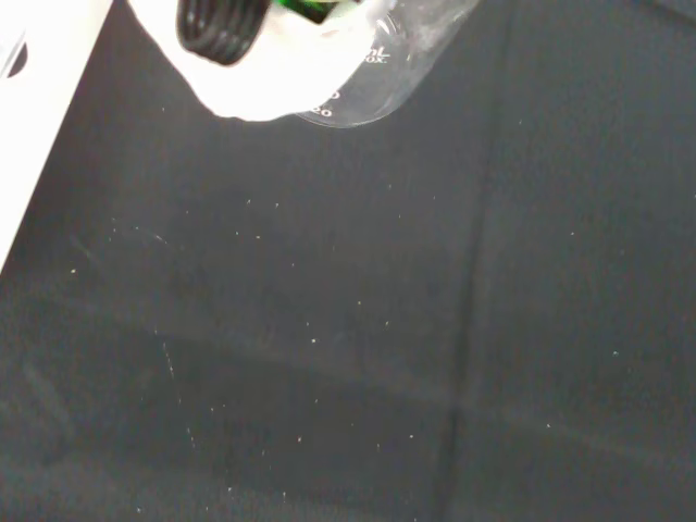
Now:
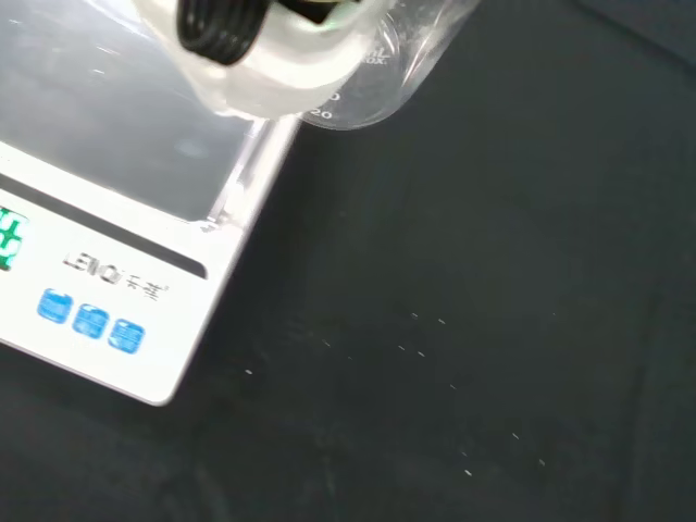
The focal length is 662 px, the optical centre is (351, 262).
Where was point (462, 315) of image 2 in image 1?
[298, 197]
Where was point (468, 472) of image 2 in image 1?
[315, 341]
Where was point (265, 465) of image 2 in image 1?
[102, 358]
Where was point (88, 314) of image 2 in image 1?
out of view
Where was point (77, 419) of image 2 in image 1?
out of view
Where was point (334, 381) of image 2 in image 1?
[168, 271]
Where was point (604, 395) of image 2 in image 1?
[446, 256]
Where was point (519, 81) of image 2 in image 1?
out of view
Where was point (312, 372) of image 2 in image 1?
[143, 265]
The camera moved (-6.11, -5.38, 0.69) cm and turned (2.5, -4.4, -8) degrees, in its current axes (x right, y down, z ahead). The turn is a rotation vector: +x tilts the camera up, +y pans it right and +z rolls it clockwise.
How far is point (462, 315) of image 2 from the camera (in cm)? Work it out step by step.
Match in image 1: (298, 197)
Lens distortion: small
Corrected for the turn = (298, 197) rotated by (-2.5, 4.4, 8) degrees = (356, 223)
Disparity in x = 356 − 462 = -106 px
Pixels from centre = 356 − 351 = 5 px
Depth = (focal length × move right − pixels from centre × move ahead) ÷ disparity = (662 × (-6.11) − 5 × 0.69) ÷ (-106) = (-4044.82 − 3.45) ÷ (-106) = -4048.27 ÷ (-106) = 38.2 cm
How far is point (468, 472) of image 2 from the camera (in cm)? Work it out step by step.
Match in image 1: (315, 341)
Lens distortion: small
Corrected for the turn = (315, 341) rotated by (-2.5, 4.4, 8) degrees = (353, 368)
Disparity in x = 353 − 468 = -115 px
Pixels from centre = 353 − 351 = 2 px
Depth = (focal length × move right − pixels from centre × move ahead) ÷ disparity = (662 × (-6.11) − 2 × 0.69) ÷ (-115) = (-4044.82 − 1.38) ÷ (-115) = -4046.2 ÷ (-115) = 35.2 cm
